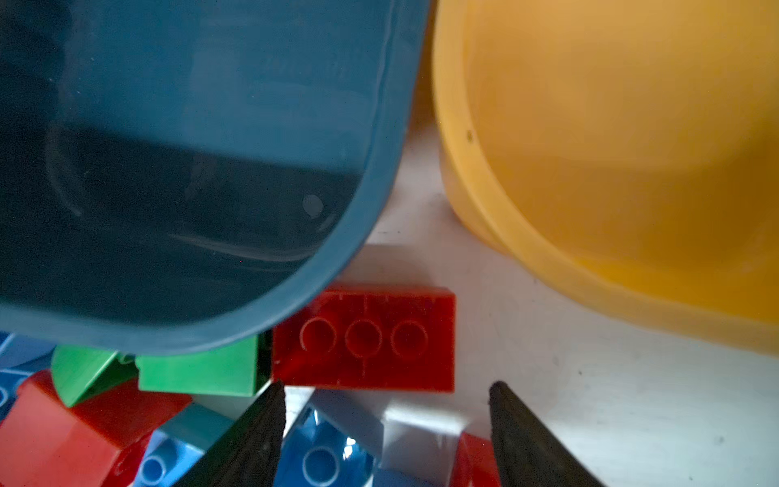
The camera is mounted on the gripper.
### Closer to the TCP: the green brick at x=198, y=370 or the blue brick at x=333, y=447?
the blue brick

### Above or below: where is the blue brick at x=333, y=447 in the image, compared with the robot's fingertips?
below

